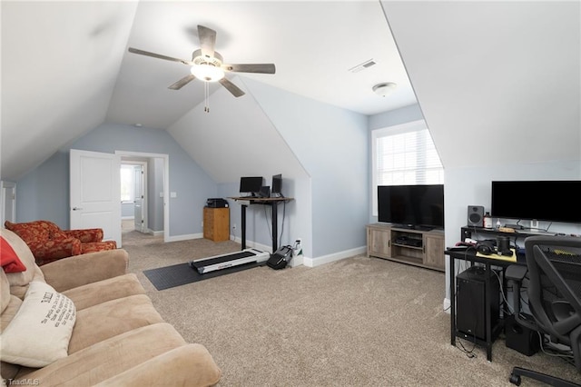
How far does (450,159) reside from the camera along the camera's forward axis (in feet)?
8.82

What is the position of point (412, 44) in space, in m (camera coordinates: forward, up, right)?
(1.91, 1.08, 0.88)

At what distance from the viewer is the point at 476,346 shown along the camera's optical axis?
6.91 feet

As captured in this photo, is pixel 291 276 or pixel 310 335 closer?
pixel 310 335

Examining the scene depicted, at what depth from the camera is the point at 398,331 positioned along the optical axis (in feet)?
7.66

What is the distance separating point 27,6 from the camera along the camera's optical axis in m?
1.19

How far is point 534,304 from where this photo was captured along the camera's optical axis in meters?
1.49

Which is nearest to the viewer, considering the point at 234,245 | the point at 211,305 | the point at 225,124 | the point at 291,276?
the point at 211,305

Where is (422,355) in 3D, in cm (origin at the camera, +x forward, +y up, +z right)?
(200, -123, 100)

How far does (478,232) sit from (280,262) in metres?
2.62

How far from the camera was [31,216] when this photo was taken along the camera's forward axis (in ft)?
16.1

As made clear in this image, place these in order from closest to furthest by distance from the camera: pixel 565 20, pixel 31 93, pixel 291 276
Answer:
pixel 565 20 < pixel 31 93 < pixel 291 276

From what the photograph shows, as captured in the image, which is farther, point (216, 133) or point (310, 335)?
point (216, 133)

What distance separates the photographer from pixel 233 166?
5785 millimetres

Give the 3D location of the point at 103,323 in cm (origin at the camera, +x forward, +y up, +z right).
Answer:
(152, -75, -108)

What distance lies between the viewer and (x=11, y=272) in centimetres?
156

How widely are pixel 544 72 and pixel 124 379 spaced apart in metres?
2.86

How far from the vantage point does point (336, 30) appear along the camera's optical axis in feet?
7.63

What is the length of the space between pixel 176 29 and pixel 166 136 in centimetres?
446

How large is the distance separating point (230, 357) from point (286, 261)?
2.19 m

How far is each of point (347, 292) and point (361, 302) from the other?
32cm

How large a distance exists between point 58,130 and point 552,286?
5.13 meters

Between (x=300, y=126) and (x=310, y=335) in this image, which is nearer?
(x=310, y=335)
